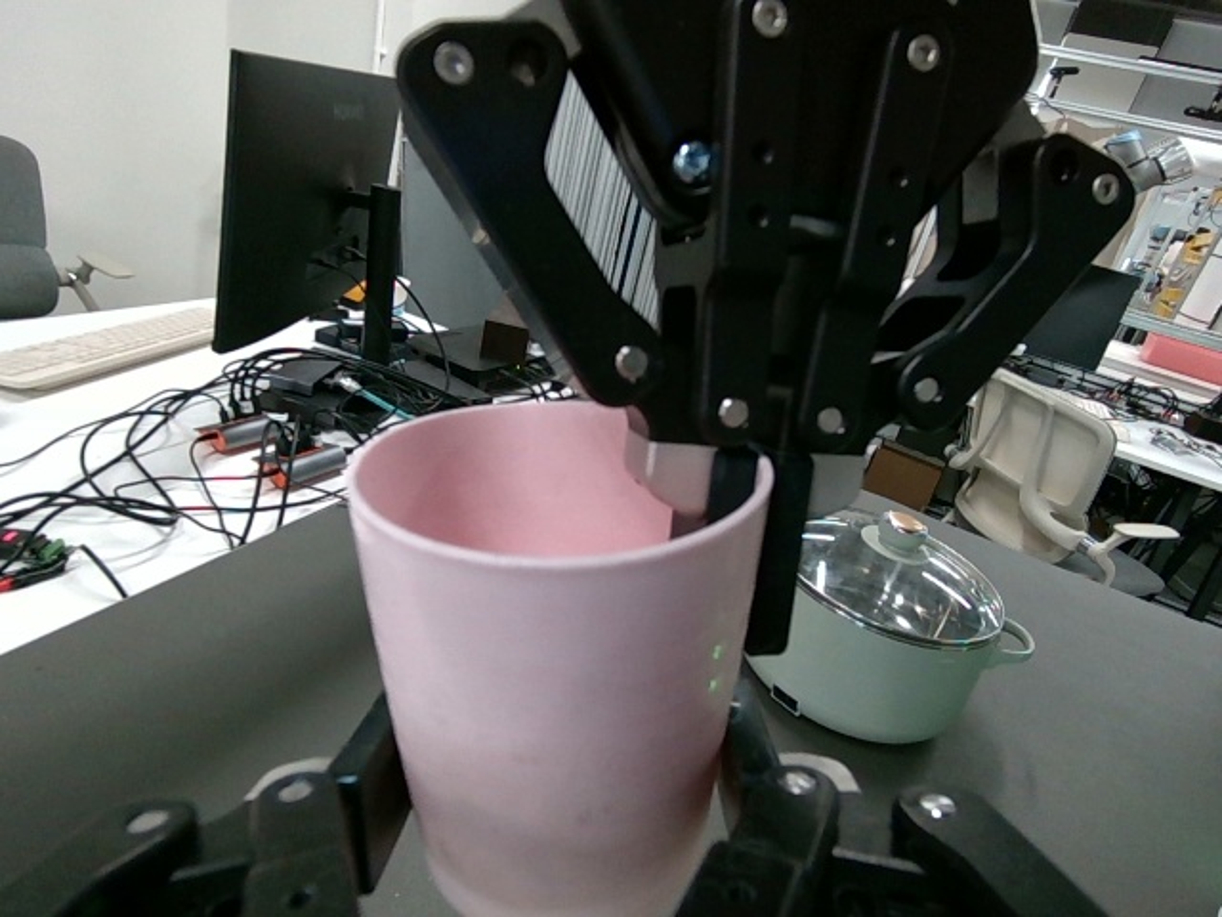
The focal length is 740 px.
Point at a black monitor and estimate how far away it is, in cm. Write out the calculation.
Position in the image: (312, 209)
Endpoints: (305, 317), (320, 67)
Apparent size = sqrt((320 - 305)^2 + (317 - 67)^2) = 250 px
Physical size ≈ 30.6 cm
Distance = focal length * physical size / apparent size = 740 * 30.6 / 250 = 90.6 cm
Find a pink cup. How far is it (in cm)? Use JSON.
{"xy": [562, 640], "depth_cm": 9.7}
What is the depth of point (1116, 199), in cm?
13.7
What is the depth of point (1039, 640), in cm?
95.7
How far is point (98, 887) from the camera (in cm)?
9.2
